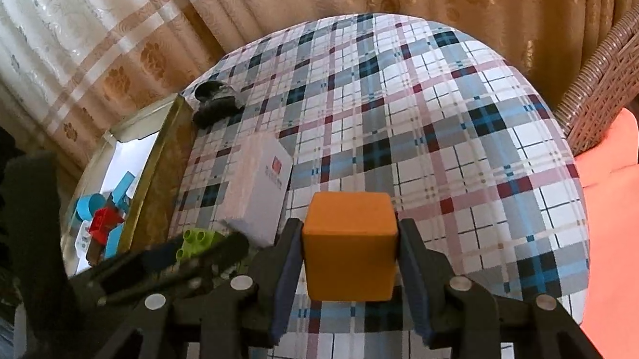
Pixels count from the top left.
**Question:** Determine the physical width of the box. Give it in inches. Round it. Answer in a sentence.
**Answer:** The breadth of the box is about 2 inches.

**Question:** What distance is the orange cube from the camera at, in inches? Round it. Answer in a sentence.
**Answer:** From where the picture was taken, the orange cube is about 4 inches away.

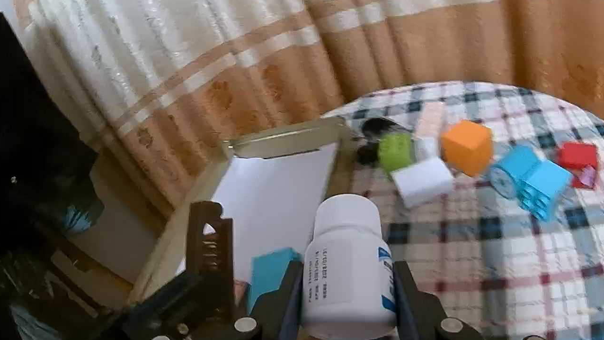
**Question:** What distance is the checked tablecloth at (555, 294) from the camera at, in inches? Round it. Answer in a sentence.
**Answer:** From where the picture was taken, the checked tablecloth is about 6 inches away.

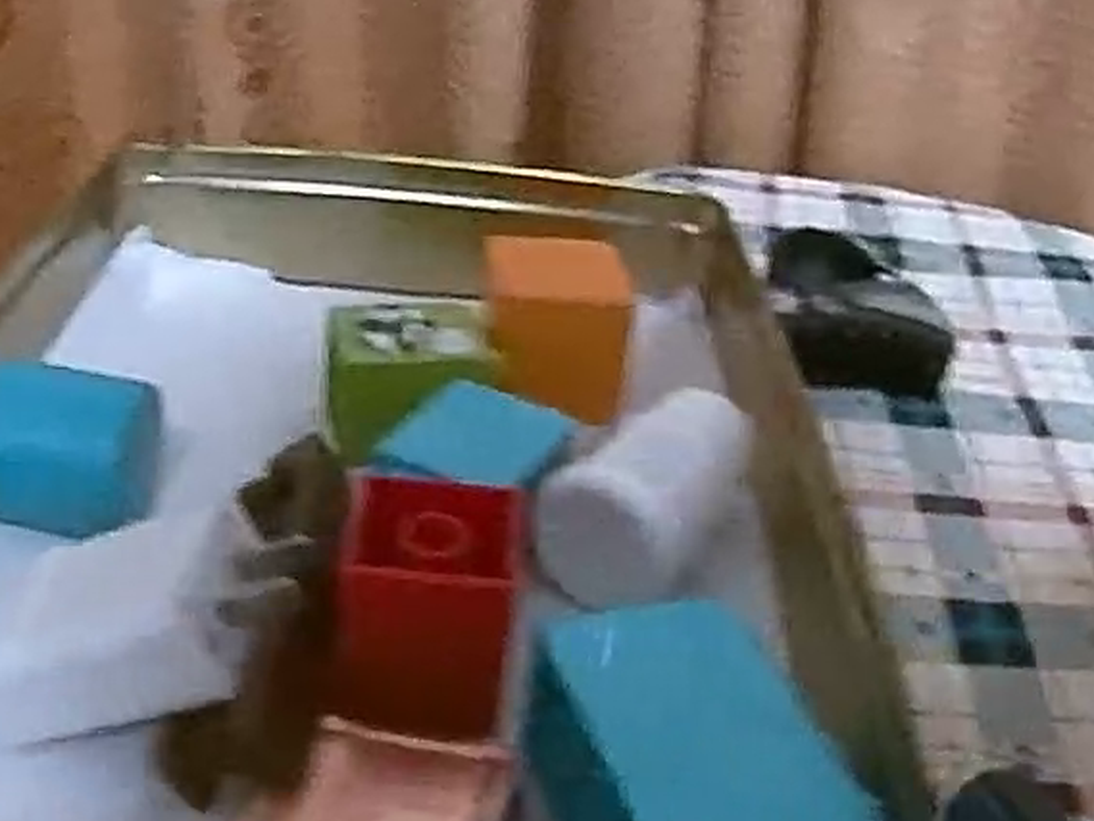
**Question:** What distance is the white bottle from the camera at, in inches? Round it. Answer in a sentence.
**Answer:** From where the picture was taken, the white bottle is about 10 inches away.

